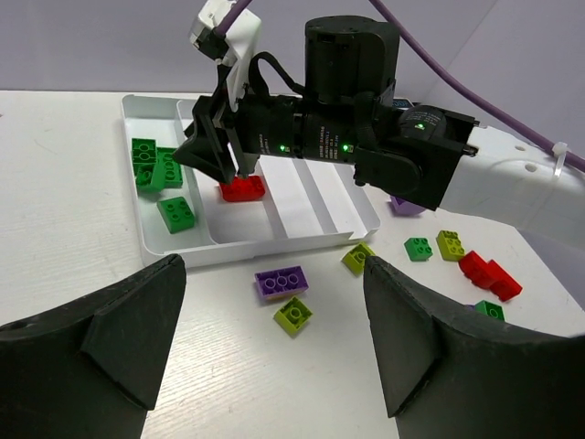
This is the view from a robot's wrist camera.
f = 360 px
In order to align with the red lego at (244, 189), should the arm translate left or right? left
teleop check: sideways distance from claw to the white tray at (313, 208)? right 4.7 cm
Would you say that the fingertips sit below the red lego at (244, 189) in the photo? yes
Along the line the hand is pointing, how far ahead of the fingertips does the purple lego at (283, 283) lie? approx. 14.4 cm
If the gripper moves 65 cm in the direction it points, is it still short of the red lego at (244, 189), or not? no
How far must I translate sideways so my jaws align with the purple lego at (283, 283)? right 0.2 cm
